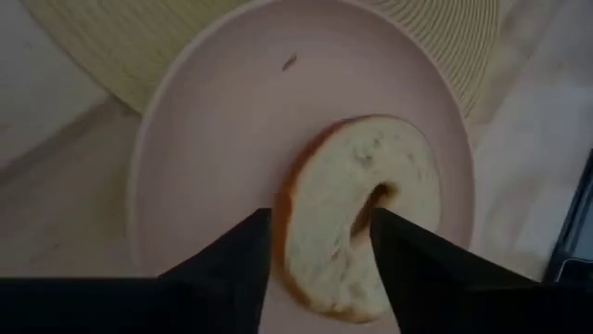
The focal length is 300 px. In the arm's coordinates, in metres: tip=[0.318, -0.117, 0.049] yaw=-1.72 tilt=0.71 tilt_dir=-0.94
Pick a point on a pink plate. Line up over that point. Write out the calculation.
Pink plate: at (297, 65)
Going straight down, the gripper lands at: (290, 220)
Error right in the picture ≈ 0.012 m
Error up in the picture ≈ 0.082 m
Picture right, in the arm's axes = (cos(yaw), sin(yaw)) = (cos(-1.72), sin(-1.72)) = (-0.149, -0.989)
Picture up, in the arm's axes = (-sin(yaw), cos(yaw)) = (0.989, -0.149)
Move = error right × picture right + error up × picture up = 0.012 × (-0.149, -0.989) + 0.082 × (0.989, -0.149) = (0.079, -0.024) m
New position = tip + move = (0.318, -0.117) + (0.079, -0.024) = (0.397, -0.141) m
Length of the move = √(0.079² + (-0.024)²) = 0.083 m
Lined up to begin with (within 0.02 m)? 0.083 ≥ 0.02, so no
